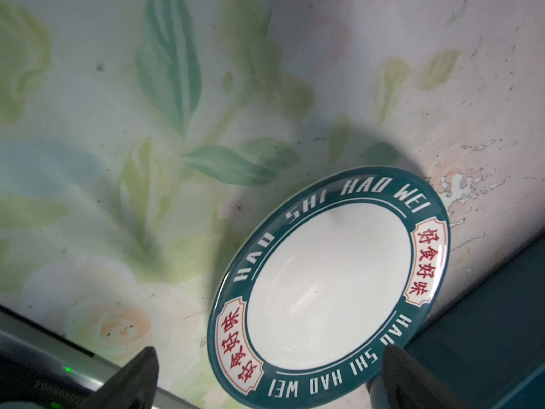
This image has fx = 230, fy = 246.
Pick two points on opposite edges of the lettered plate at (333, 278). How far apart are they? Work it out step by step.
True size ~ 16.8 cm
Edges: (228, 392), (428, 185)
Size in the image = sqrt((428 - 228)**2 + (392 - 185)**2) = 288 px
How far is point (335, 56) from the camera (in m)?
0.108
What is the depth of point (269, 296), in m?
0.143
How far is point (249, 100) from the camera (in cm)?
10.3
